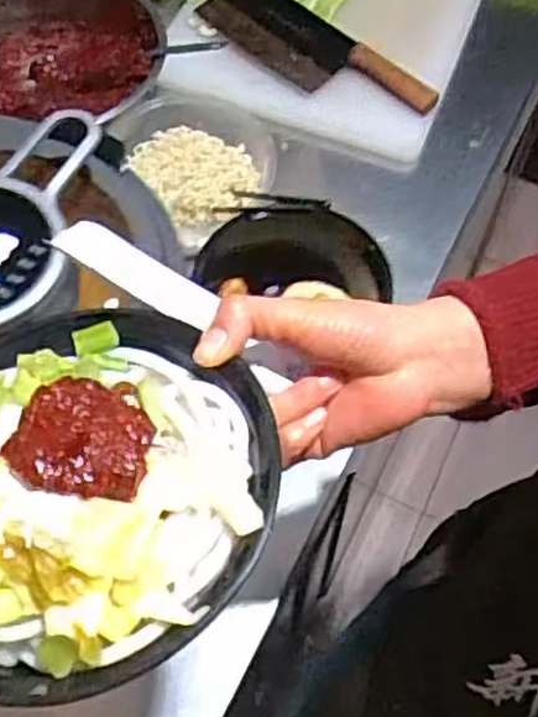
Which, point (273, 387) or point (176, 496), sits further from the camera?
point (273, 387)

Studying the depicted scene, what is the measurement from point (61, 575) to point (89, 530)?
0.02 metres

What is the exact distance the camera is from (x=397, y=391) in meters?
0.40

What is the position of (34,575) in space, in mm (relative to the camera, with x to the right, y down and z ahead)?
(-87, 80, 314)

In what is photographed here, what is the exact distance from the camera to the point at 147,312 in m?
0.39

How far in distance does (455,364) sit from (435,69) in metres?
0.85

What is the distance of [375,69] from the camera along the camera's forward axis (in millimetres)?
899

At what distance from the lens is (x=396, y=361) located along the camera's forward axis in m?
0.40

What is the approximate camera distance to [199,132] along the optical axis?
82.4 cm

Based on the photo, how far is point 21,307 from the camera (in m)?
0.51

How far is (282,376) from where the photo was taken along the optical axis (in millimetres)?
412

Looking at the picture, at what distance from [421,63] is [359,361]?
875 millimetres

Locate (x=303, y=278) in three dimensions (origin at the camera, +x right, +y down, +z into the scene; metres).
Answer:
(0.033, -0.076, 0.767)

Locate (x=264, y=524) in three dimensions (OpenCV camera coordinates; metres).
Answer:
(-0.002, 0.067, 0.333)

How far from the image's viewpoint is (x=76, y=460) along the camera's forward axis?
313 millimetres

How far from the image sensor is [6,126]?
25.88 inches

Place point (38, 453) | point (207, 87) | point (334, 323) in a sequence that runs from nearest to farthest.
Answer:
point (38, 453)
point (334, 323)
point (207, 87)

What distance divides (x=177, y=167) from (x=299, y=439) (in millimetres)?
462

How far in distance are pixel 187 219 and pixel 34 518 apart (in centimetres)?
50.3

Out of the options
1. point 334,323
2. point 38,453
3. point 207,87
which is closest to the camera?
point 38,453

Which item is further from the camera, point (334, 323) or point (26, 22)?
point (26, 22)

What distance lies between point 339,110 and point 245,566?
2.221 feet

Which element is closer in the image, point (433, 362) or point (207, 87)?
point (433, 362)
